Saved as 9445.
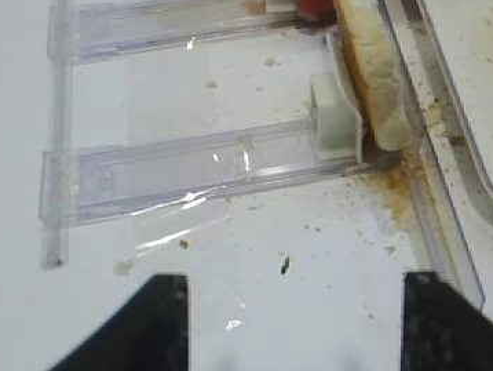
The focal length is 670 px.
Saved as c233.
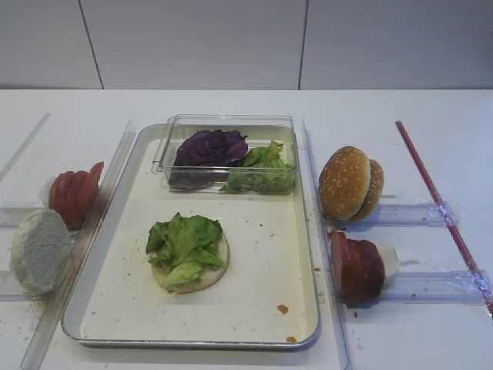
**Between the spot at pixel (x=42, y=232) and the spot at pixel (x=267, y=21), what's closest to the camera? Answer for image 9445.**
the spot at pixel (x=42, y=232)

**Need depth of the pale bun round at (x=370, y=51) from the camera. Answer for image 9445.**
315 mm

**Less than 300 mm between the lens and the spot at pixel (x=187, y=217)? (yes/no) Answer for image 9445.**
no

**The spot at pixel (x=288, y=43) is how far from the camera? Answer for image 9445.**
423 mm

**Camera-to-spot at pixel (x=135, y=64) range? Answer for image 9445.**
424 mm

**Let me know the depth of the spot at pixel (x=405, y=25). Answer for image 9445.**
413 mm

